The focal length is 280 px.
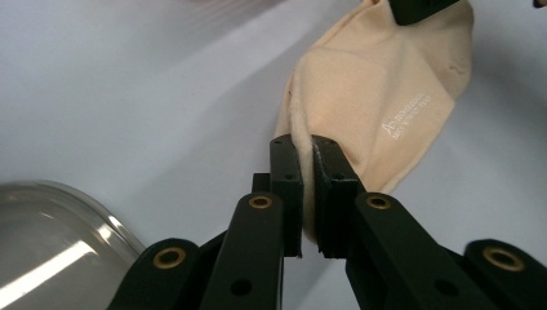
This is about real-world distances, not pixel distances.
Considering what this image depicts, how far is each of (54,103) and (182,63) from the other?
0.061 metres

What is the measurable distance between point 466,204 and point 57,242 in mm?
204

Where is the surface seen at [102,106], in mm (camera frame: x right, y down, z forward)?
(-79, -22, 129)

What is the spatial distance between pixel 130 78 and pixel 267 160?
7.9 centimetres

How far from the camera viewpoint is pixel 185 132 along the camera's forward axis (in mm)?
135

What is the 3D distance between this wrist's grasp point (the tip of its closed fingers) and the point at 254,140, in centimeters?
3.9

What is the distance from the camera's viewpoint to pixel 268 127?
0.489ft

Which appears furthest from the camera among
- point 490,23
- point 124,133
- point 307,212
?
point 490,23

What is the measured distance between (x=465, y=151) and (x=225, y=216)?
0.160m

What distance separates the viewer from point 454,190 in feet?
0.549

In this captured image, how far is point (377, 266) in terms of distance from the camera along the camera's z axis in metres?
0.060

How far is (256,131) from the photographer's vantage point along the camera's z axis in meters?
0.146

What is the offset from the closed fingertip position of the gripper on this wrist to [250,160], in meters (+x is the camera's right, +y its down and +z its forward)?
(-0.021, 0.001, 0.028)

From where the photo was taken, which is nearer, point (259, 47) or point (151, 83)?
point (151, 83)

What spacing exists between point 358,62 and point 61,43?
14.4 cm

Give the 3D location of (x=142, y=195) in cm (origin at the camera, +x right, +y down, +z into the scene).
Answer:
(-5.6, 1.7, 11.9)

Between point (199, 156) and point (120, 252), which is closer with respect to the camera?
point (120, 252)

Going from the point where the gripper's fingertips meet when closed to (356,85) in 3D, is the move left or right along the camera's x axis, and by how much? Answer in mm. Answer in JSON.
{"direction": "right", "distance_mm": 28}

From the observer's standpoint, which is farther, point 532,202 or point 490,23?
point 490,23

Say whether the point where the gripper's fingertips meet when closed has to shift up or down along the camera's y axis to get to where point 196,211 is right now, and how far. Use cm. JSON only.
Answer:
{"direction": "down", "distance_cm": 2.3}

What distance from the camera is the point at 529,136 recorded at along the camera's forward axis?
0.205 meters

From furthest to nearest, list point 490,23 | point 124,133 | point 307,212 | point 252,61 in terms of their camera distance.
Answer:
point 490,23
point 252,61
point 124,133
point 307,212

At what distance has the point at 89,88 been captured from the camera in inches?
5.14

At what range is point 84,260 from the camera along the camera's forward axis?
103 mm

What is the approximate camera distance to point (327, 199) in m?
0.079

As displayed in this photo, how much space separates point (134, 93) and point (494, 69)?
10.50 inches

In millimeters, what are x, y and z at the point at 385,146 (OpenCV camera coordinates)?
(50, -4, 126)
